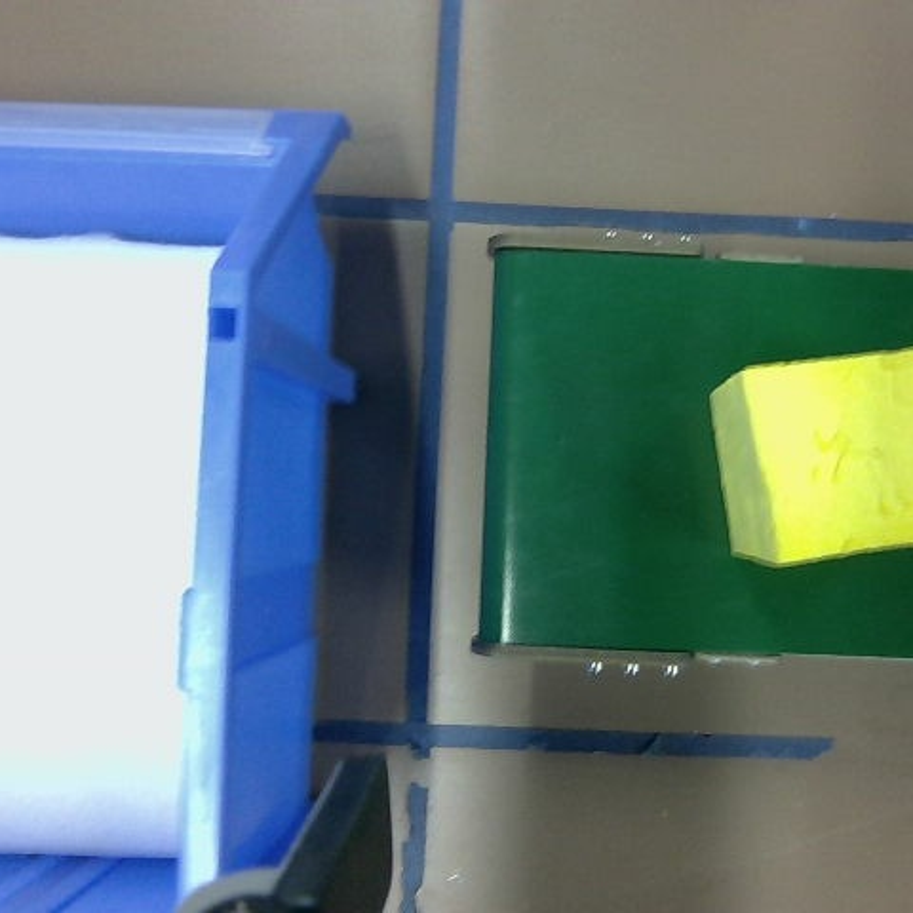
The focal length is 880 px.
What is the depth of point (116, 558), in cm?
35.4
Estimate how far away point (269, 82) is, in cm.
39.9
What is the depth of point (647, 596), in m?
0.33
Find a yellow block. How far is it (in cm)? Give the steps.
Pixel: (837, 459)
Edges: (819, 359), (844, 555)
Apparent size = sqrt((844 - 819)^2 + (555 - 359)^2) = 198 px
True size ≈ 6.4 cm
Distance = focal length * true size / apparent size = 880 * 6.4 / 198 = 28.4 cm
